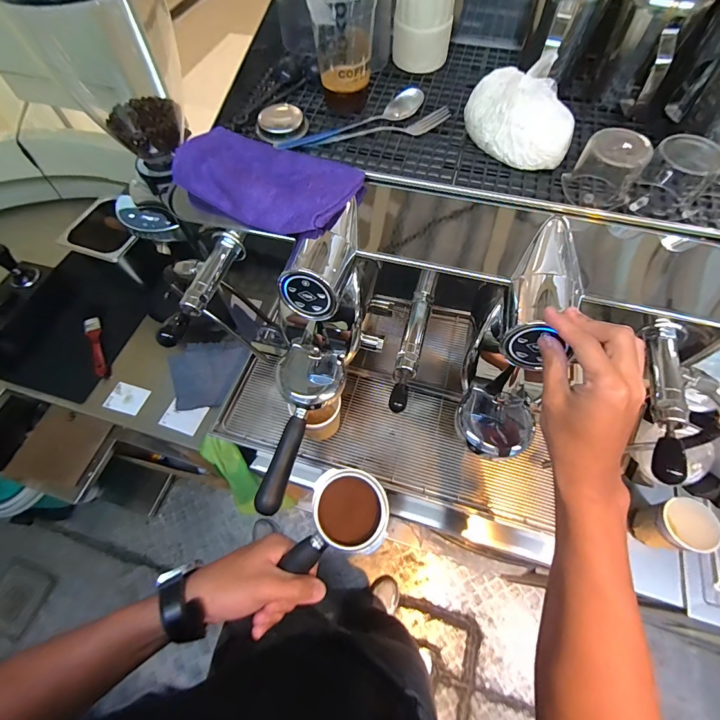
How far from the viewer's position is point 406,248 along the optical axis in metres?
1.048

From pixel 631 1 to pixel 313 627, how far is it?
889 mm

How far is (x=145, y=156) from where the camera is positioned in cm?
62.8

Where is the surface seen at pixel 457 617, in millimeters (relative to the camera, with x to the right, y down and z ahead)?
(344, 908, 1277)

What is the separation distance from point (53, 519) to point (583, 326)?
1.942 meters

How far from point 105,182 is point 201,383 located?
2.700 ft

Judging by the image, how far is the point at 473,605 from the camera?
1.286 m

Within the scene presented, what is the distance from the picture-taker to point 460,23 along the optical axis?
22.09 inches

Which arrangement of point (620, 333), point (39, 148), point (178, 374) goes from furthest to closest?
point (39, 148) > point (178, 374) > point (620, 333)

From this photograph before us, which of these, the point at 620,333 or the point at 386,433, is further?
the point at 386,433

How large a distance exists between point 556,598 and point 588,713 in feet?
0.241

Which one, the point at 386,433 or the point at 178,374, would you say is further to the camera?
the point at 178,374

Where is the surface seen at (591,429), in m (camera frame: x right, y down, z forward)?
(0.189, 0.057, 0.295)

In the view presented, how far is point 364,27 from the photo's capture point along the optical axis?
0.413 meters

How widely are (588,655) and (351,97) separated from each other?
2.066ft

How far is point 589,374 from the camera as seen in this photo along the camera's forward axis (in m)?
0.291

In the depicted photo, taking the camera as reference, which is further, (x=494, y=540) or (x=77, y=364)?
(x=494, y=540)

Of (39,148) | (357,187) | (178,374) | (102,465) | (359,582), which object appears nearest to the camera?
(357,187)

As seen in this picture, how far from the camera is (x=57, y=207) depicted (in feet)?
3.722

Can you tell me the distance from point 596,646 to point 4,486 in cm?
173.3

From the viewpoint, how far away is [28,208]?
1.112 meters

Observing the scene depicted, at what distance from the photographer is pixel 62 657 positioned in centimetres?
31.4

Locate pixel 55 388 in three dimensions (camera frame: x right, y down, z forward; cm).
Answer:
(-81.0, 7.5, 96.3)
